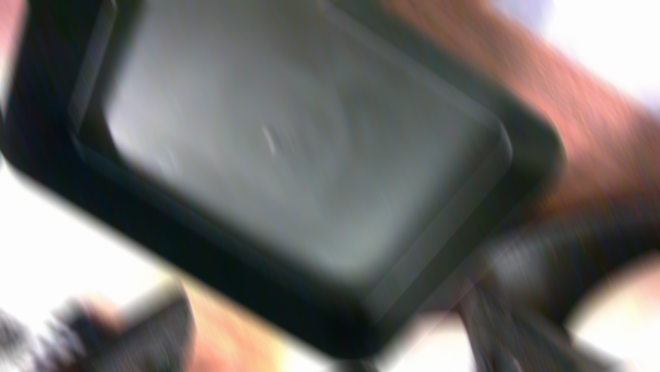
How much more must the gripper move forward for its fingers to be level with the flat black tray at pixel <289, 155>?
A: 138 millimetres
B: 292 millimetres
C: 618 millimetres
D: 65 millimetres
A

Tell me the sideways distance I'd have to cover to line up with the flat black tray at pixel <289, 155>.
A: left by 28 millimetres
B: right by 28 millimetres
A

